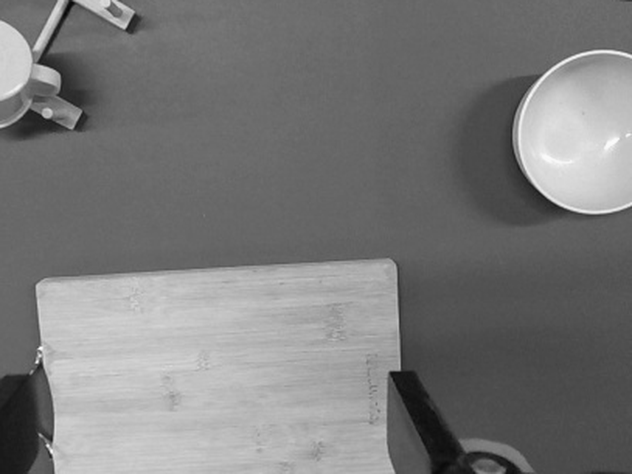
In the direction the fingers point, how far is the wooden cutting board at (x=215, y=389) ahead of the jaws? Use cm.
37.8cm
